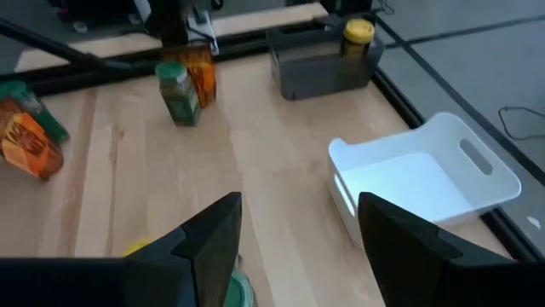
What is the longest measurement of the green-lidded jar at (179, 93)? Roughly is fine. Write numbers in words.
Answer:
One hundred nine millimetres.
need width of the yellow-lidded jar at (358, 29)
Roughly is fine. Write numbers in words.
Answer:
Forty-five millimetres.
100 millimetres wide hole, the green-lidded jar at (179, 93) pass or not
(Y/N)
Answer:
Y.
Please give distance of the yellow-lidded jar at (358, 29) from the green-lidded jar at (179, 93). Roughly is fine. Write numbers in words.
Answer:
Three hundred thirteen millimetres.
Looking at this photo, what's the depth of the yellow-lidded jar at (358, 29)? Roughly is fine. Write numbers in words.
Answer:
Four hundred fifty-nine millimetres.
